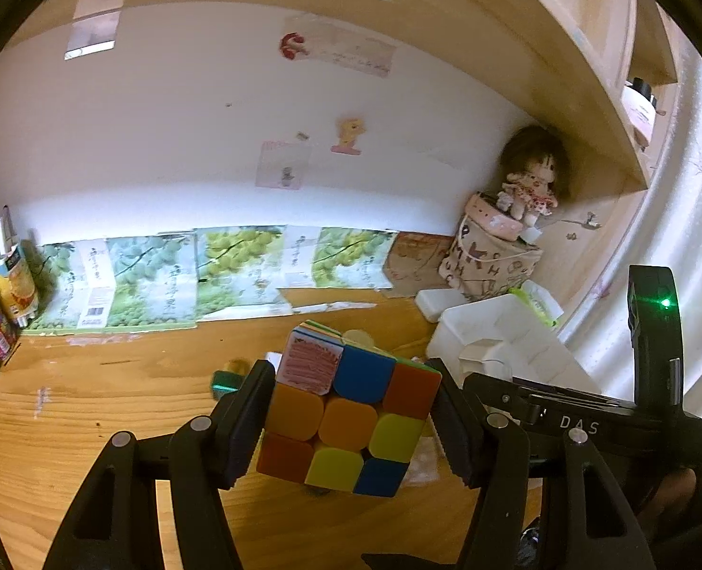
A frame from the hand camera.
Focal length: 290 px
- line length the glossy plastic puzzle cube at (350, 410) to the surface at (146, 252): 441mm
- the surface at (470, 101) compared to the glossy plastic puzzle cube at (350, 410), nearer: The glossy plastic puzzle cube at (350, 410)
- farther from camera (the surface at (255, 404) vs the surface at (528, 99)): The surface at (528, 99)
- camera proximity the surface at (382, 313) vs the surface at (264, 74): The surface at (264, 74)
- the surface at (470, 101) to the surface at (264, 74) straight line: 356mm
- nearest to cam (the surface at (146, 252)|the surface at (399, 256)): The surface at (146, 252)
